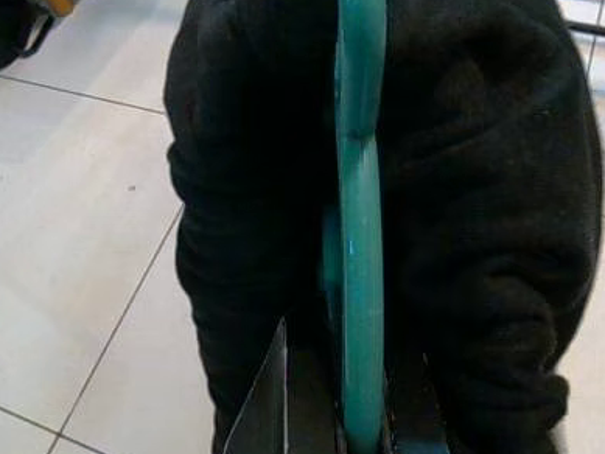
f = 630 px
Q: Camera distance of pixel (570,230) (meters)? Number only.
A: 0.094
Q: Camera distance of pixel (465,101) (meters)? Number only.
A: 0.091
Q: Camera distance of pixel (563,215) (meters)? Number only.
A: 0.094
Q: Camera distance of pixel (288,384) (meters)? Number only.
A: 0.077
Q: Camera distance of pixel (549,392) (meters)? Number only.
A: 0.091
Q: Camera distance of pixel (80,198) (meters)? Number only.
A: 0.999
